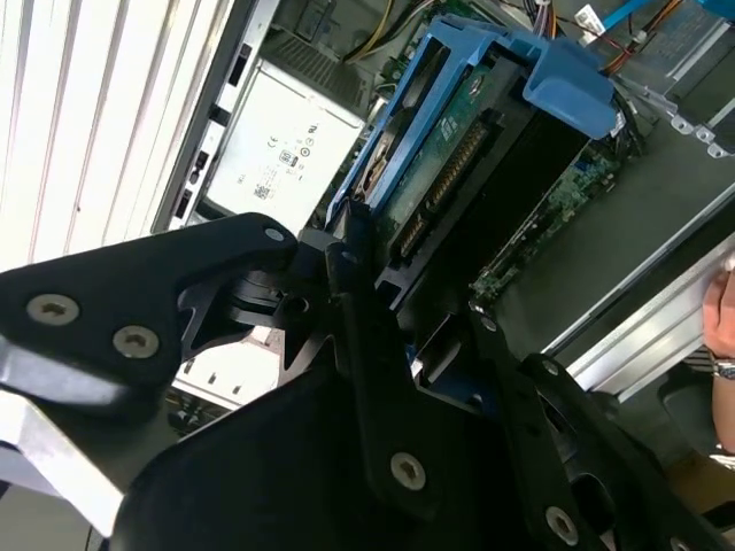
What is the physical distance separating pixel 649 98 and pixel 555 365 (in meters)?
0.291

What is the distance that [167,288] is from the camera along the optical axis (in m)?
0.079

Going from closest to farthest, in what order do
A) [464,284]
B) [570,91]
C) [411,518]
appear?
[411,518]
[570,91]
[464,284]

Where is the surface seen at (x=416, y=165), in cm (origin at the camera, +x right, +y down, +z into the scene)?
(1.6, -3.3, 14.1)

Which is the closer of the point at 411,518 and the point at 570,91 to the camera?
the point at 411,518

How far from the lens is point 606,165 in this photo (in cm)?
45.1

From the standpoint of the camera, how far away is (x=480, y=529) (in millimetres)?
66

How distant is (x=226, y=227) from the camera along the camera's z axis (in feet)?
0.334

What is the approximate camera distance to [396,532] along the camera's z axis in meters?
0.061

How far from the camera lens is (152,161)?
0.502 m

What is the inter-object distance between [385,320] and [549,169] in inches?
2.18

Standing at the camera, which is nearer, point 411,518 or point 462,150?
point 411,518

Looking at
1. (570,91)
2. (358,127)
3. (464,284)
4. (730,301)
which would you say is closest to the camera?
(570,91)

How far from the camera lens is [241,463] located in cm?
6.1

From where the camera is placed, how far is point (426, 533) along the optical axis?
0.062 meters

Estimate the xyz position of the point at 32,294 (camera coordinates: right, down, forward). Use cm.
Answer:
(-4.9, 0.3, 6.6)

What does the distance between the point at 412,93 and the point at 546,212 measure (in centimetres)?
35.8

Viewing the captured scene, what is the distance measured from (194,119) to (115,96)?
23.6cm

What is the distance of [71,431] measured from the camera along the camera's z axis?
0.200ft

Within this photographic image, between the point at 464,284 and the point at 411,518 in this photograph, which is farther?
the point at 464,284

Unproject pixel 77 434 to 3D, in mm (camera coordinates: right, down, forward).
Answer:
(-39, 22, 61)

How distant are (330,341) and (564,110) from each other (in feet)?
0.232

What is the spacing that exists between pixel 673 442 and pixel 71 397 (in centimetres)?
254.4
